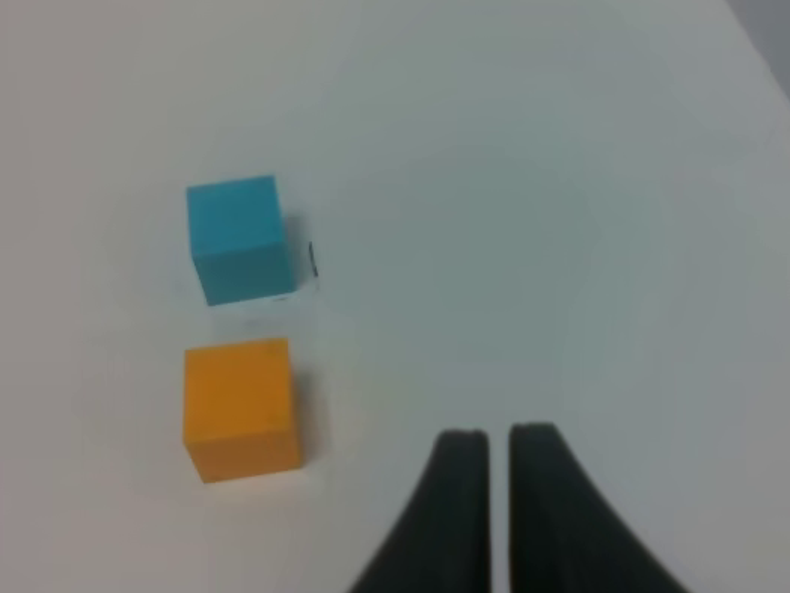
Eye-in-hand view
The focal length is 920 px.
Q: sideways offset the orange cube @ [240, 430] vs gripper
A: Left 8.0 cm
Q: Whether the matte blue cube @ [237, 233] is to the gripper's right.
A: Nope
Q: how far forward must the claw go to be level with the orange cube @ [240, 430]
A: 19.8 cm
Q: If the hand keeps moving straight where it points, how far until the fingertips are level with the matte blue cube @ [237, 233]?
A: 27.8 cm
